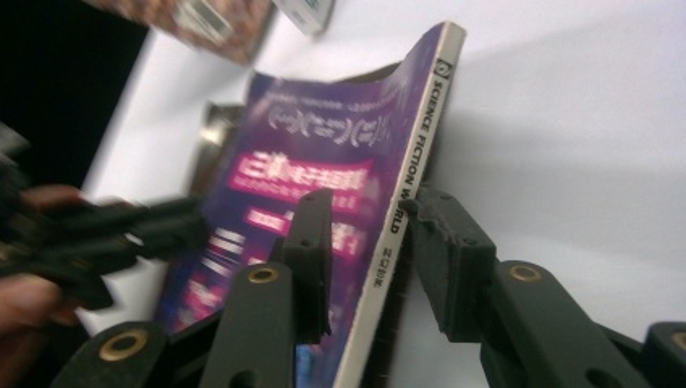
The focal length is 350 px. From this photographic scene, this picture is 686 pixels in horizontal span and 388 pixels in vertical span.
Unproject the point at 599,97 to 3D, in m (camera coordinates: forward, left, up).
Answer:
(0.126, -0.093, 0.035)

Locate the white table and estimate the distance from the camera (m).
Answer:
(567, 122), 0.131 m

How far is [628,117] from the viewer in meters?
0.119

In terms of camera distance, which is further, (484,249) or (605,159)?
(605,159)

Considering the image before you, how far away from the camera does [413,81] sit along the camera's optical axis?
118mm

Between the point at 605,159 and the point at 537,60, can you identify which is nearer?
the point at 605,159

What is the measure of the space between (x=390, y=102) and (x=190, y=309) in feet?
0.599

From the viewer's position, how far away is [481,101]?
15.5cm

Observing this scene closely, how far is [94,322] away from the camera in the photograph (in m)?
0.337

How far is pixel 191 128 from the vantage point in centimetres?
33.8

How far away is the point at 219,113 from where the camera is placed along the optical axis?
29.2 cm

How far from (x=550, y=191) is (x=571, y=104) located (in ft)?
0.115

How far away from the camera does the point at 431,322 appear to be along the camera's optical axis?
5.42 inches

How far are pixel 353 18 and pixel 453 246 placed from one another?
20.6 cm

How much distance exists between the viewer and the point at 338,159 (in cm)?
18.7

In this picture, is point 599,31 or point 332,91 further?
point 332,91

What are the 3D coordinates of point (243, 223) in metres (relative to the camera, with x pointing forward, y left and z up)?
(0.220, 0.062, -0.019)

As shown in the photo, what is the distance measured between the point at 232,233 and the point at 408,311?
0.128 meters
